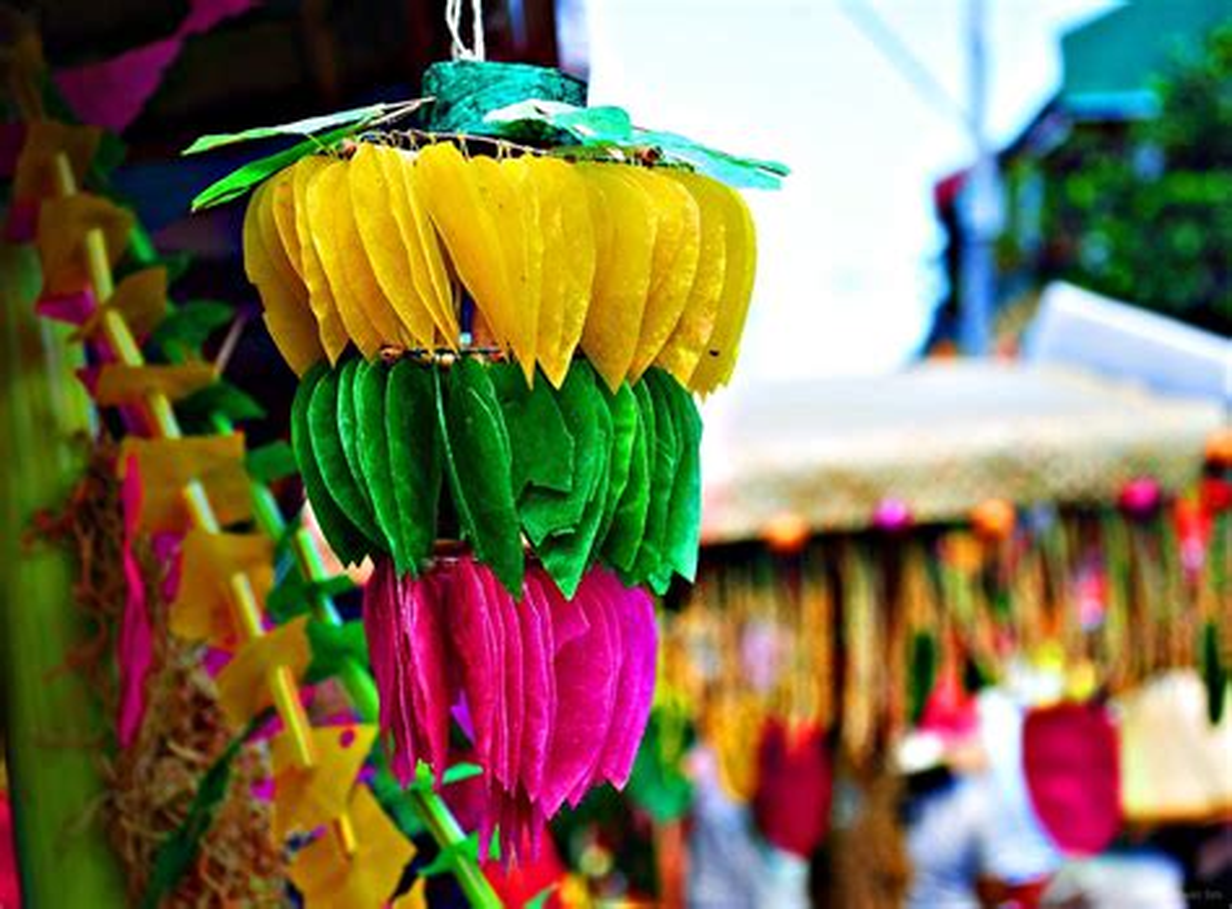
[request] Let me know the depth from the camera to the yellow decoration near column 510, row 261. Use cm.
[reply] Roughly 152.7 centimetres.
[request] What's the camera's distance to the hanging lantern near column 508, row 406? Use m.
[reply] About 1.551 metres from the camera.
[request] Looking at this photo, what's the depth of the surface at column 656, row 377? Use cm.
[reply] Looks like 161.7 centimetres.
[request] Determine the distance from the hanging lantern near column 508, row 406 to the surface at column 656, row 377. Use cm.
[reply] Roughly 11.2 centimetres.
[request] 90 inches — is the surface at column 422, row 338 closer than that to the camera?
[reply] yes
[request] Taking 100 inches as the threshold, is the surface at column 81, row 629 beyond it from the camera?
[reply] no
